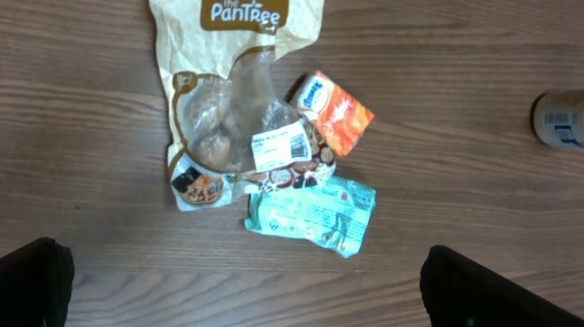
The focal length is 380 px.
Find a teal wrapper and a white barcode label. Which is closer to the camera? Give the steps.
Teal wrapper: at (316, 213), depth ≈ 34.5 cm
White barcode label: at (283, 146), depth ≈ 30.9 cm
Depths: 30.9 < 34.5
Closer: white barcode label
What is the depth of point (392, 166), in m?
0.397
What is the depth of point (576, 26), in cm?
46.6
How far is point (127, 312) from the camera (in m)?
0.331
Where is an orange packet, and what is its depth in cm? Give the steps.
Position in the image: (335, 110)
Opposite edges: (296, 86), (359, 138)
Size in the image = sqrt((359 - 296)^2 + (138 - 86)^2) = 82 px
Actual size ≈ 8.0 cm
Depth = focal length * actual size / size in the image = 380 * 8.0 / 82 = 37.1 cm
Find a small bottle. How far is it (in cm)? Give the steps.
Position in the image: (569, 119)
Opposite edges: (569, 91), (569, 148)
Size in the image = 148 - 91 = 57 px
Actual size ≈ 6.4 cm
Depth = focal length * actual size / size in the image = 380 * 6.4 / 57 = 42.7 cm
